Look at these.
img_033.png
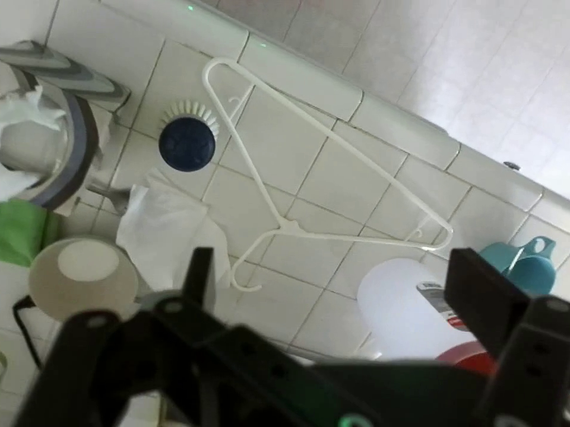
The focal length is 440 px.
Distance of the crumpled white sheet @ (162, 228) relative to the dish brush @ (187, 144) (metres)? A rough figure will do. 0.13m.
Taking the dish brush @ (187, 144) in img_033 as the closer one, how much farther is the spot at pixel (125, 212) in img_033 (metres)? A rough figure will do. 0.09m.
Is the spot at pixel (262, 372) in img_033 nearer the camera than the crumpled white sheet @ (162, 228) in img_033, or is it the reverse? The spot at pixel (262, 372) in img_033.
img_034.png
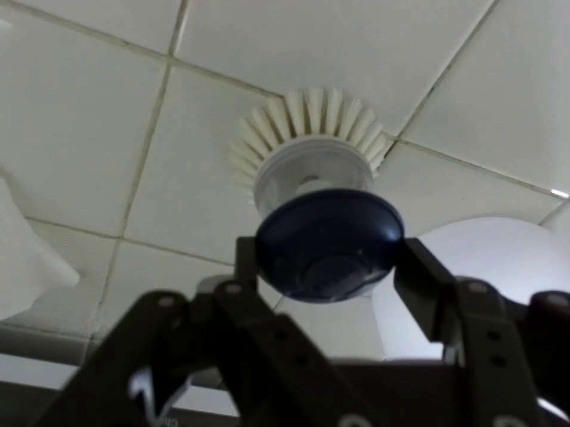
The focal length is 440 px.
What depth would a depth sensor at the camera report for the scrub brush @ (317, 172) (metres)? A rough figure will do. 0.18m.
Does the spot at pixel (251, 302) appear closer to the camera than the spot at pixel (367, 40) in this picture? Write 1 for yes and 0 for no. 1
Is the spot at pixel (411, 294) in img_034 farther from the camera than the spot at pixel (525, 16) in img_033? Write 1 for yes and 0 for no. 0
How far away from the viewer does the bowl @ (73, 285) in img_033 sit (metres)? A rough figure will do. 0.54m.
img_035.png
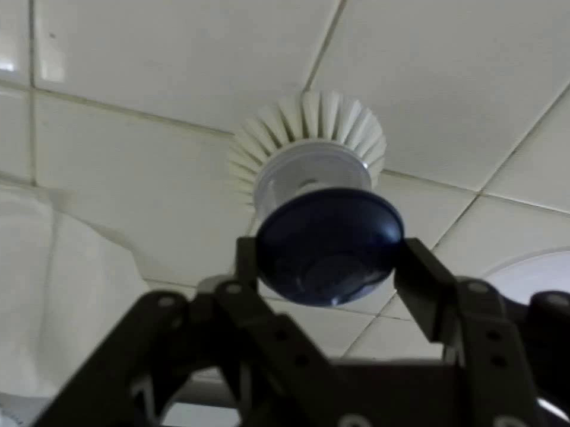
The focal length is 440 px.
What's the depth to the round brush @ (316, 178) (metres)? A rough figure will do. 0.17m.
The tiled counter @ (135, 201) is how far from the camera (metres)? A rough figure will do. 0.22m.
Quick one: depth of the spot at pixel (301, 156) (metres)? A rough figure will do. 0.17m.
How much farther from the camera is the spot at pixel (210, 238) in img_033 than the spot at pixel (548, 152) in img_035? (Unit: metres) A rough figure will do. 0.34m.
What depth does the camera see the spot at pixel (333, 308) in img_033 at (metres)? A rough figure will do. 0.66m.
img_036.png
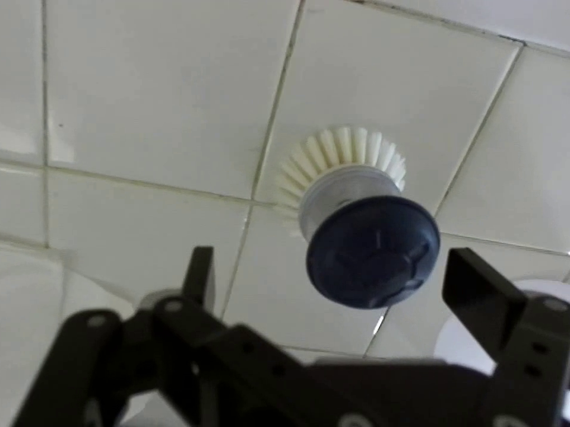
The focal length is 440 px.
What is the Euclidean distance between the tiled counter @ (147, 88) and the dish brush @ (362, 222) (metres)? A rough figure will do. 0.12m.
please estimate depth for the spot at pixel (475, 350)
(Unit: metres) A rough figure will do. 0.32m.
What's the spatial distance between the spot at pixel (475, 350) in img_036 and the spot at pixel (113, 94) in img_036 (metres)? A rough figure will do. 0.29m.
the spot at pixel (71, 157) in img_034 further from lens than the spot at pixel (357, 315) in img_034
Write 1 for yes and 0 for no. 0
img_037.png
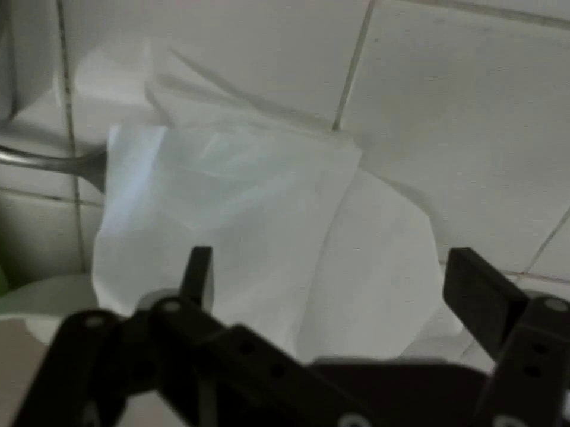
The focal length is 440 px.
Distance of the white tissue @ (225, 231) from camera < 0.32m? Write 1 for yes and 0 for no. 1
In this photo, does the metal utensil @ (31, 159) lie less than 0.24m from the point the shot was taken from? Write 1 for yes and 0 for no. 1
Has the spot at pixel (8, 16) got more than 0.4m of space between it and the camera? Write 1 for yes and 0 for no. 0
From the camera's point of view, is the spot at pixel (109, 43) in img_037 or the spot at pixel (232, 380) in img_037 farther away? The spot at pixel (109, 43) in img_037.
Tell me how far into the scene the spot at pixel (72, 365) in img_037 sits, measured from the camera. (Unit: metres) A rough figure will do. 0.09m.
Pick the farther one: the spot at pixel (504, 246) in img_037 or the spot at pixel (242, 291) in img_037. The spot at pixel (504, 246) in img_037.
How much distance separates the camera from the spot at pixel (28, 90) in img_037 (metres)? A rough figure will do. 0.17m.
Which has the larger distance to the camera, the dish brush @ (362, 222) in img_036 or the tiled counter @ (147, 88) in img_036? The tiled counter.
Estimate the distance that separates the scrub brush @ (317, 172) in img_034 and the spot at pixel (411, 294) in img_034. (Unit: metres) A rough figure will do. 0.06m.
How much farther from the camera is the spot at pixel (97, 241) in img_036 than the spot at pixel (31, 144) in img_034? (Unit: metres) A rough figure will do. 0.05m.
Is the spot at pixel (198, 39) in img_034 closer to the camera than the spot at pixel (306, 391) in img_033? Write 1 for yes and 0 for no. 0
